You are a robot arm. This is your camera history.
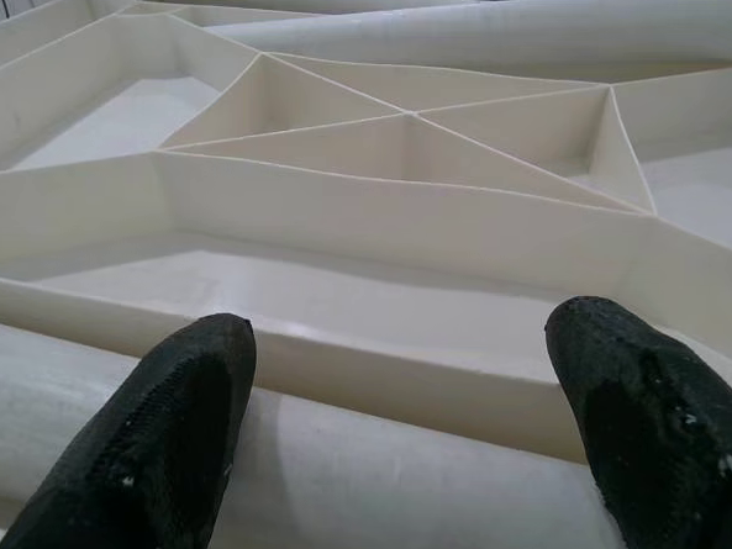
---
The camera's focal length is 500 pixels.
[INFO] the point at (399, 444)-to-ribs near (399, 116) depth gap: 10.1 cm
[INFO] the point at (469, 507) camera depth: 8.9 cm
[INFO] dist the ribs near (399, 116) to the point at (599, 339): 13.8 cm
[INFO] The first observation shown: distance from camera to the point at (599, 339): 8.2 cm
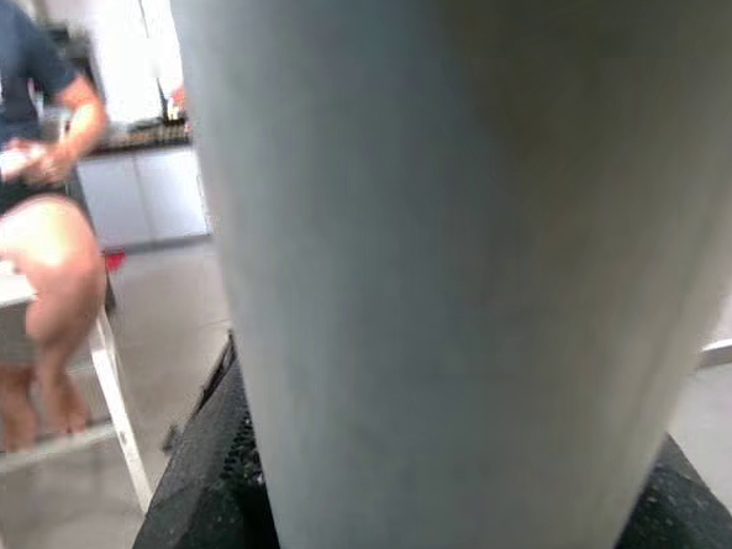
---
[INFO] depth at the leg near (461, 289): 4.6 cm
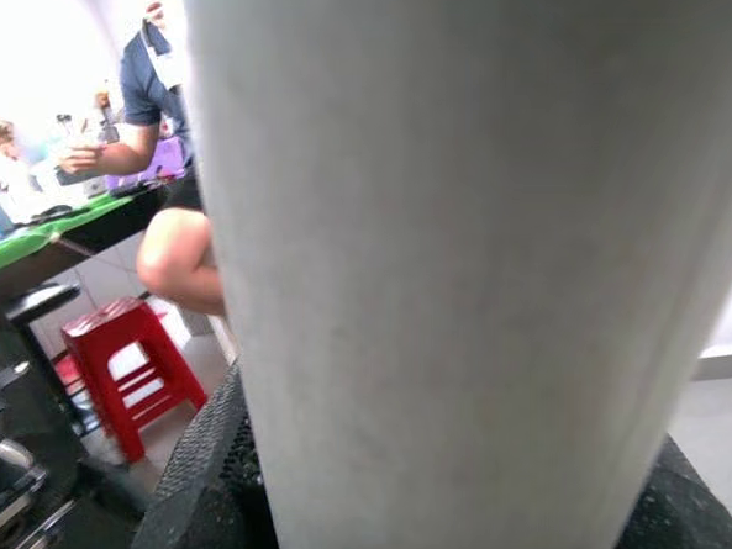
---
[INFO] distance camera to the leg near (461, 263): 4.4 cm
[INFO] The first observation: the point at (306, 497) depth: 9.0 cm
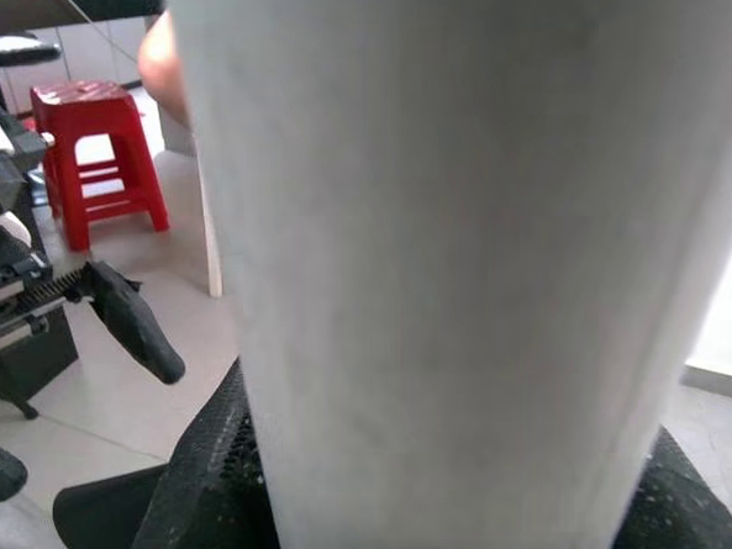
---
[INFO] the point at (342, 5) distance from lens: 4.2 cm
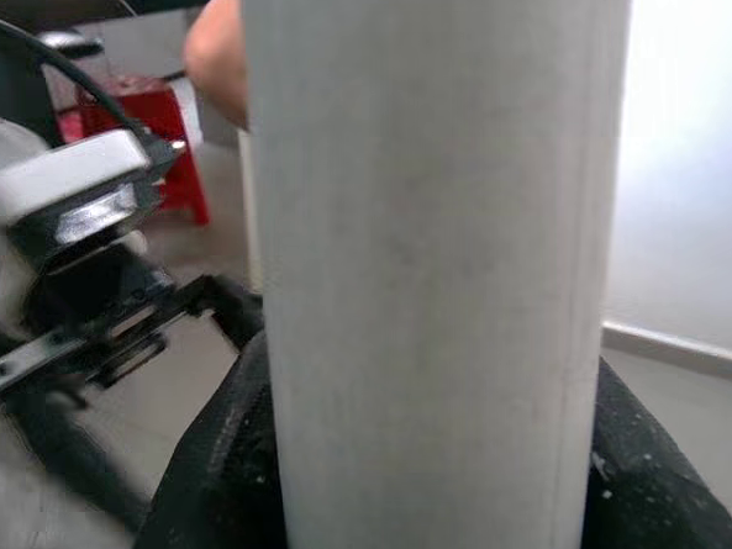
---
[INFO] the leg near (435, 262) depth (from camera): 5.2 cm
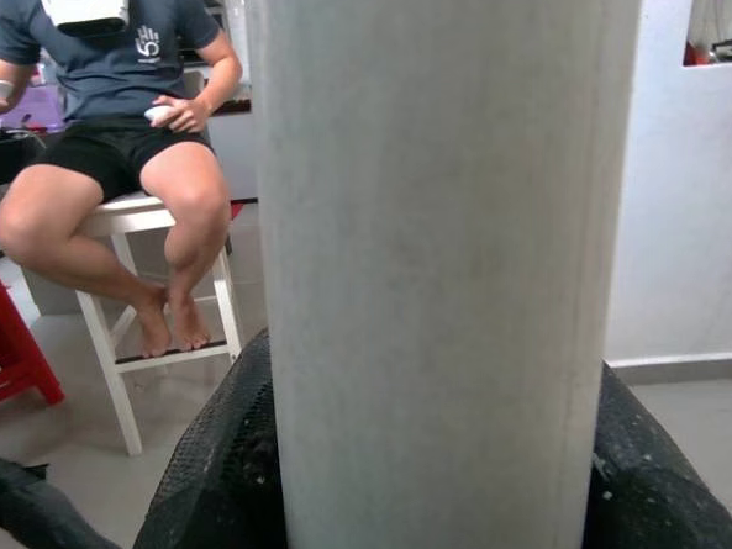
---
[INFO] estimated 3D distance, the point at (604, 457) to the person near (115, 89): 129.6 cm
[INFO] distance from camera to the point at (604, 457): 6.1 cm
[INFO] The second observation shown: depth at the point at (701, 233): 4.6 cm
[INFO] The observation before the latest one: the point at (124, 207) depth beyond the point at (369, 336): 10.2 cm
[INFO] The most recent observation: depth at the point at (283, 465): 5.9 cm
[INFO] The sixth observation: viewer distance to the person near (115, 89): 112.3 cm
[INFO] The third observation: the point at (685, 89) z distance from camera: 3.9 cm
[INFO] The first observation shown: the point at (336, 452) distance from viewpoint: 9.4 cm
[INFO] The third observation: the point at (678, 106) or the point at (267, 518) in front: the point at (678, 106)
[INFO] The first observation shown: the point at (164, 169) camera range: 17.0 cm
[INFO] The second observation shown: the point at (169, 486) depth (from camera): 6.4 cm
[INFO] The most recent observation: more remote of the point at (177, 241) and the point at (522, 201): the point at (177, 241)
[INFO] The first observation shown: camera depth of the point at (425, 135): 19.7 cm
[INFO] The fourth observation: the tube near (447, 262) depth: 5.0 cm
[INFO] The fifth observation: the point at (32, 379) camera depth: 17.8 cm
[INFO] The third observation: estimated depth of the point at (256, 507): 6.2 cm
